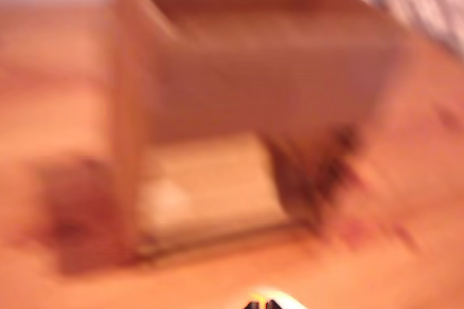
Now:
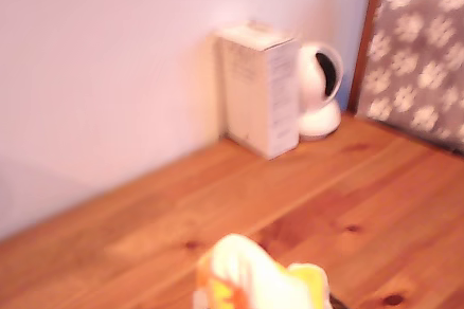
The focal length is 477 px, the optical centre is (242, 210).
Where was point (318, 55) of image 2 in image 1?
out of view
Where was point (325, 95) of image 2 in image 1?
out of view
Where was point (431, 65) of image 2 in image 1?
out of view
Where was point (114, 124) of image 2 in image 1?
out of view
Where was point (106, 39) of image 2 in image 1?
out of view
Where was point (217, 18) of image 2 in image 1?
out of view
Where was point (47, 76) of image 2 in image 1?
out of view
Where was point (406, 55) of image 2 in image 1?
out of view
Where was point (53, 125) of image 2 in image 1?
out of view
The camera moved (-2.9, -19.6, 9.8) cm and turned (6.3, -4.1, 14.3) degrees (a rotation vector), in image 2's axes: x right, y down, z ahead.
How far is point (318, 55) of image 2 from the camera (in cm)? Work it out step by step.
Same point in image 1: out of view, so can't triangulate
Estimated depth ≈ 60.2 cm
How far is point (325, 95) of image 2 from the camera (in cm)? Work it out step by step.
Same point in image 1: out of view, so can't triangulate
Estimated depth ≈ 62.8 cm
